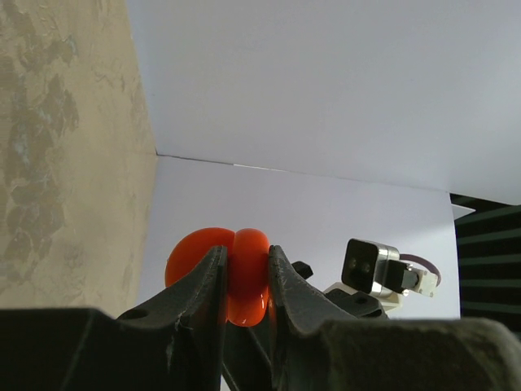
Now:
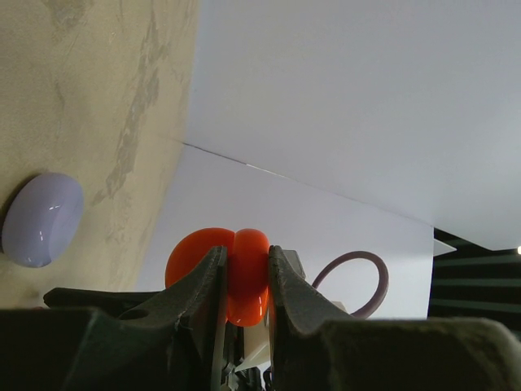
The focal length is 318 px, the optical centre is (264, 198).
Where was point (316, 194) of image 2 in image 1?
[315, 181]
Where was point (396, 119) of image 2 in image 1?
[395, 82]
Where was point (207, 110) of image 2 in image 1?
[173, 113]
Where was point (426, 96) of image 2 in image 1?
[429, 48]
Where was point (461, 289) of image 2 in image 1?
[479, 245]
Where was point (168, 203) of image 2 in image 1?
[152, 225]
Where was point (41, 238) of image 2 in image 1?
out of view
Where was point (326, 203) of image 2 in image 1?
[327, 189]
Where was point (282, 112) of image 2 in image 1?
[258, 100]
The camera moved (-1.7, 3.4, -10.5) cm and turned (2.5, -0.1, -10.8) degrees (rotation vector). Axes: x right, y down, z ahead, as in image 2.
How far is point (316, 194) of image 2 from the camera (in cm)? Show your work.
In image 1: (315, 181)
Lens distortion: small
Corrected for the turn = (315, 181) rotated by (-2.5, 0.1, 10.8) degrees = (317, 205)
Shift in y = 205 - 194 = 11 px
Pixels from centre = 205 - 198 = 7 px
Depth = (focal length · move down - pixels from centre · move ahead) / shift = (318 · 3.4 - 7 · (-10.5)) / 11 = (1081.2 - (-73.5)) / 11 = 1154.7 / 11 = 105.0 cm
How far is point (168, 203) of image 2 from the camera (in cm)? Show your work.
In image 1: (152, 225)
Lens distortion: small
Corrected for the turn = (152, 225) rotated by (-2.5, 0.1, 10.8) degrees = (148, 217)
Shift in x = 148 - 168 = -20 px
Pixels from centre = 148 - 264 = -116 px
Depth = (focal length · move right - pixels from centre · move ahead) / shift = (318 · (-1.7) - (-116) · (-10.5)) / (-20) = (-540.6 - 1218) / (-20) = -1758.6 / (-20) = 87.9 cm
